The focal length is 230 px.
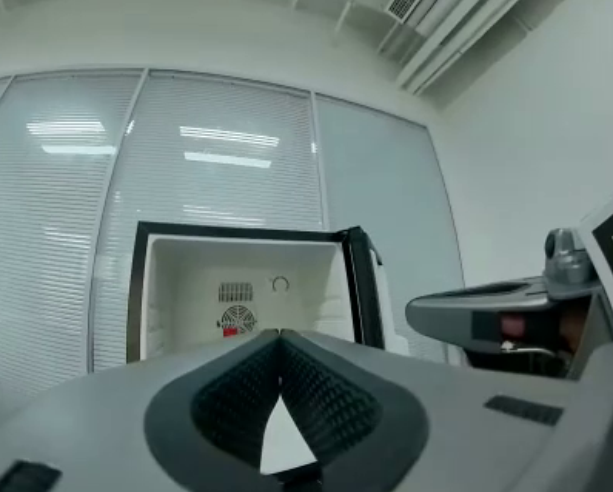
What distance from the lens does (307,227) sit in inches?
46.28

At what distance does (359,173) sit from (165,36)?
167.3 centimetres

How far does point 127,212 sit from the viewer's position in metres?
0.858

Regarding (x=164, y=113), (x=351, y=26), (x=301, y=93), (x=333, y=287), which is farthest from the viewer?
(x=351, y=26)

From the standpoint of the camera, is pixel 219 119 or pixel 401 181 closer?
pixel 219 119

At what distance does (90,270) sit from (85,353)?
0.363 metres

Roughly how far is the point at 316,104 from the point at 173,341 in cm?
152.6

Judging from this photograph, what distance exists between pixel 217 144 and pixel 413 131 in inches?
60.14

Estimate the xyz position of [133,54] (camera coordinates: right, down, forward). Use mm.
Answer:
(-1100, -1218, 940)

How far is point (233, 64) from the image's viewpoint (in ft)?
3.917

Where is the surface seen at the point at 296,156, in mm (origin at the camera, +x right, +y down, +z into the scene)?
(-50, -501, 1240)

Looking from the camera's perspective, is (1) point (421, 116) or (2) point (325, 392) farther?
(1) point (421, 116)

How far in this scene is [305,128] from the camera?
51.43 inches

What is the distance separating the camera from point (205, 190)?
1020 mm

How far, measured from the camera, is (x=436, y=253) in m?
1.481

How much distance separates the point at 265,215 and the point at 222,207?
21.2 cm

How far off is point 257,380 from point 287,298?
55.1cm

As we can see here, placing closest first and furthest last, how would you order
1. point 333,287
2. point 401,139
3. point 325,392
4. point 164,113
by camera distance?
point 325,392
point 333,287
point 164,113
point 401,139

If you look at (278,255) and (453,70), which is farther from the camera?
(453,70)

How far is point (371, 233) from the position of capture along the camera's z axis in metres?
1.313

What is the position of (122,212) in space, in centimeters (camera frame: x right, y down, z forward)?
(-82.7, -13.3, 85.0)

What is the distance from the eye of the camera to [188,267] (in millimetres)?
526

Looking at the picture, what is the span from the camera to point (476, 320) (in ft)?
0.411
